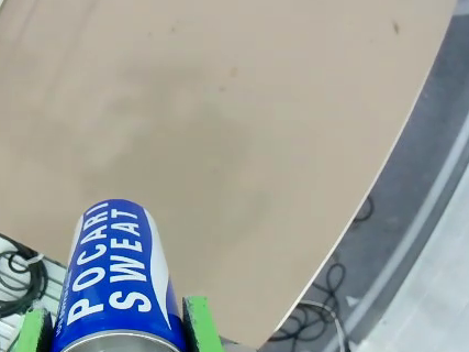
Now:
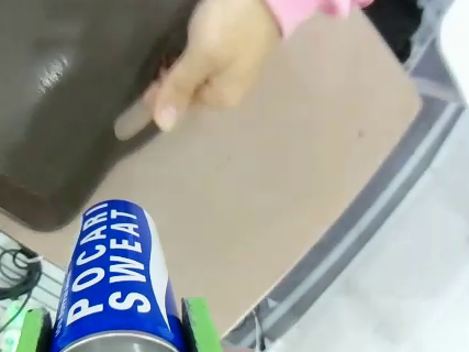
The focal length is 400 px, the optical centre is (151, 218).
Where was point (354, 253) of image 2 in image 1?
[430, 230]
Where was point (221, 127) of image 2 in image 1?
[210, 35]
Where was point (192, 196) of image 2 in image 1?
[193, 132]
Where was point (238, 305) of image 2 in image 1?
[291, 280]
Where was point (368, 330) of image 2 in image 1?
[460, 312]
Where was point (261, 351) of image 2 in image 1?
out of view
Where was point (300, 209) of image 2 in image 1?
[345, 133]
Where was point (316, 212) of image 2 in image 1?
[368, 135]
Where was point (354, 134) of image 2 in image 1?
[387, 26]
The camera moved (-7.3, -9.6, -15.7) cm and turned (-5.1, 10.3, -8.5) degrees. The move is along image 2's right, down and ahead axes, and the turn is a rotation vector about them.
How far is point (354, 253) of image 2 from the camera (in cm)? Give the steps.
Match in image 1: (430, 230)
Lens distortion: too large to triangulate
Depth ≈ 178.7 cm
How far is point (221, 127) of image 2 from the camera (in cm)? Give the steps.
Match in image 1: (210, 35)
Lens distortion: too large to triangulate
Depth ≈ 53.9 cm
